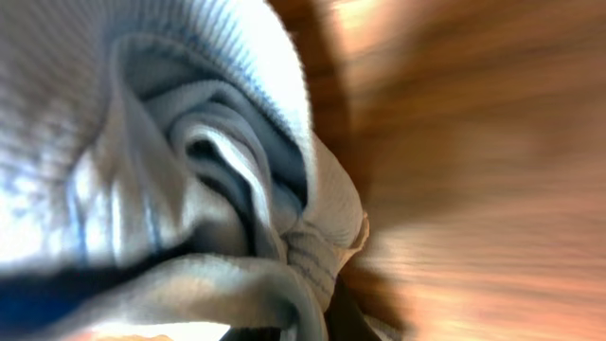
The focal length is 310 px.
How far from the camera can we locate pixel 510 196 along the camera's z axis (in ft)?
0.226

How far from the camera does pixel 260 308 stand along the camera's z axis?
2.56 inches

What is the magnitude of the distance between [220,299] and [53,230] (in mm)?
33

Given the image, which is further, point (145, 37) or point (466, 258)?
point (466, 258)

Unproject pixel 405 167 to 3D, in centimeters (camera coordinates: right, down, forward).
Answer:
(2.5, 0.0, 7.2)

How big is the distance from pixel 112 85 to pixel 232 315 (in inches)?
2.09

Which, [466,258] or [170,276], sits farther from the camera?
[466,258]

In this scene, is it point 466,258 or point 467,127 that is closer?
point 467,127

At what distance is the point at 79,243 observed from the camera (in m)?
0.056

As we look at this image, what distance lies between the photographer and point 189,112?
0.231 feet

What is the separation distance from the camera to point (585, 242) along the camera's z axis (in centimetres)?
7.1

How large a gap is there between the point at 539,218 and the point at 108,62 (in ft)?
0.326

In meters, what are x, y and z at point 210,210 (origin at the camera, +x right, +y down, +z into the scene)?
(-0.020, 0.009, 0.068)

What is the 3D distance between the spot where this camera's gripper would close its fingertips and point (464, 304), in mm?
53

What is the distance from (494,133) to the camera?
0.061 meters

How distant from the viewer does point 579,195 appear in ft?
0.211

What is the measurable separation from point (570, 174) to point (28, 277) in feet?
0.350

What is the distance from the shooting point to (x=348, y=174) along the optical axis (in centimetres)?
7.8

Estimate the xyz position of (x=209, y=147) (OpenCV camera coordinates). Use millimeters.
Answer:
(-21, -5, 71)

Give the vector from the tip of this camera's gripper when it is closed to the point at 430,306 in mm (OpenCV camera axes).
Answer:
(43, 11, 6)

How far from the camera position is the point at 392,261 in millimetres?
94

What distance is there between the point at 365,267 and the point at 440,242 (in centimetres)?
2.6

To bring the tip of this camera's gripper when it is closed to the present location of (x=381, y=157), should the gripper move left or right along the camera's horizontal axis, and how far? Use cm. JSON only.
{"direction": "right", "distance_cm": 1.9}

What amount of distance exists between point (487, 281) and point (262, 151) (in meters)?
0.074
